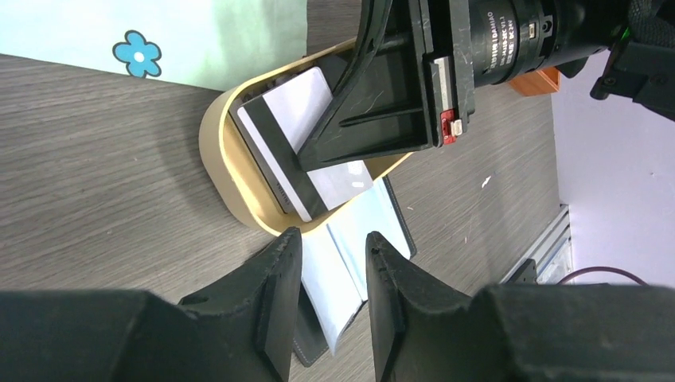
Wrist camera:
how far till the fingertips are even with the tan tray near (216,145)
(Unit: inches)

about 2.2 inches

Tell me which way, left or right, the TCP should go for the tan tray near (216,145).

left

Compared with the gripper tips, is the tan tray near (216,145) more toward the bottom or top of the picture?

top

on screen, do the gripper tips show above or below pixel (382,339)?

above

